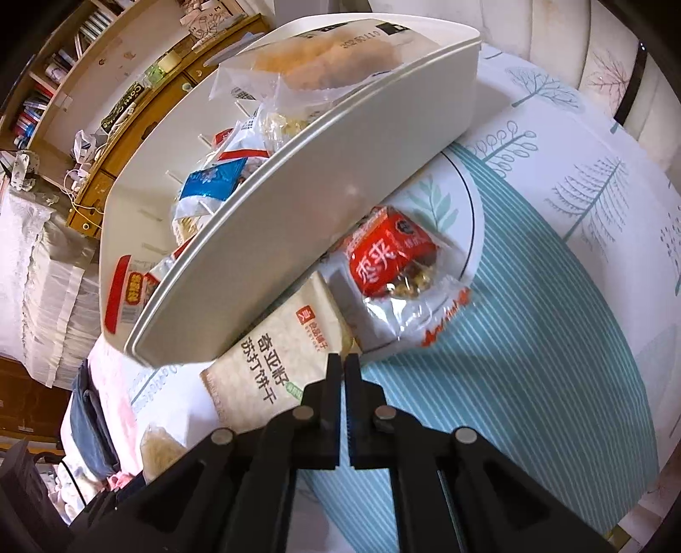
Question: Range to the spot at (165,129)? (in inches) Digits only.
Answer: 8.0

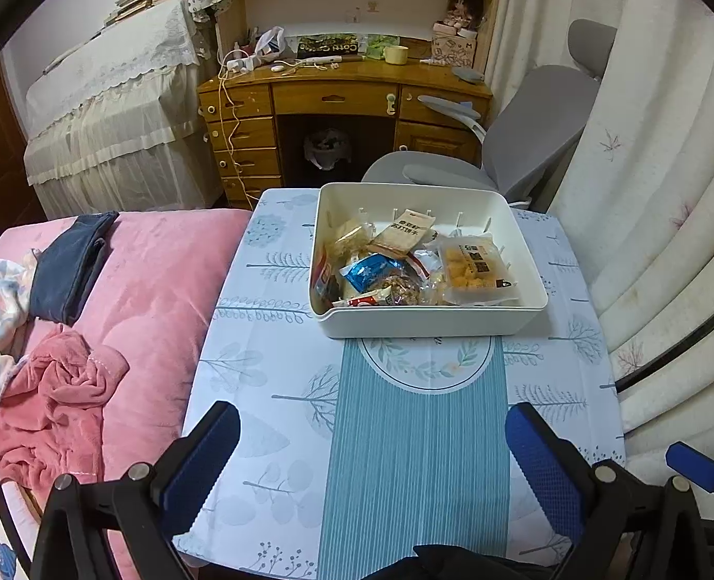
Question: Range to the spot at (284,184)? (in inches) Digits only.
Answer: 57.6

